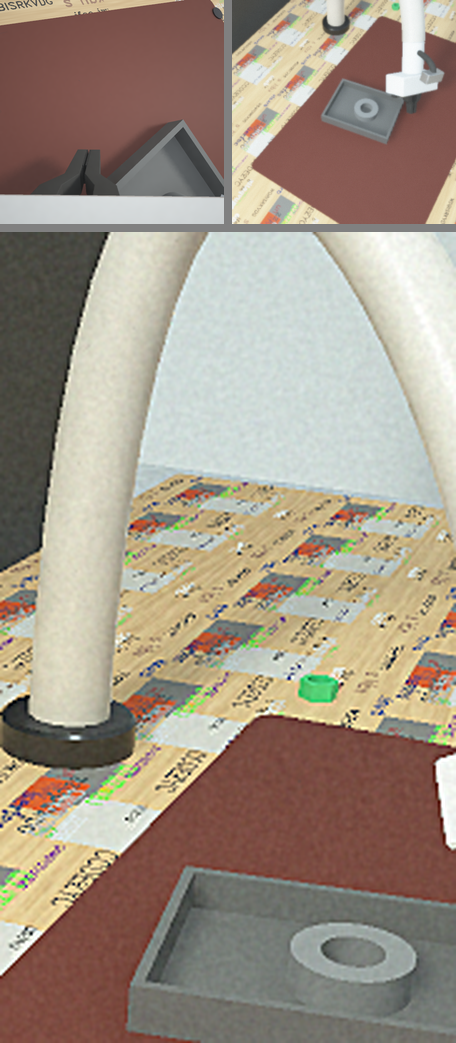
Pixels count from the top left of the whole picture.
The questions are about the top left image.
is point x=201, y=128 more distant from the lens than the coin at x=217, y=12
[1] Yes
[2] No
[2]

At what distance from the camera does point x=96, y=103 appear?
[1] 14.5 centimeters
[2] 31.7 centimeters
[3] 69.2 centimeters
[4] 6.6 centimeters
[1]

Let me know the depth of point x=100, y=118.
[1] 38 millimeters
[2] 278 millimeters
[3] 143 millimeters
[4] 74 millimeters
[3]

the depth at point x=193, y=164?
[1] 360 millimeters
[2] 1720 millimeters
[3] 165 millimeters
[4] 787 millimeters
[3]

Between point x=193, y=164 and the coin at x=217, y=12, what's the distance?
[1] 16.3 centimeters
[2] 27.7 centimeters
[2]

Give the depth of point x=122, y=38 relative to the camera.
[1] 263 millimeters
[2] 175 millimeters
[2]

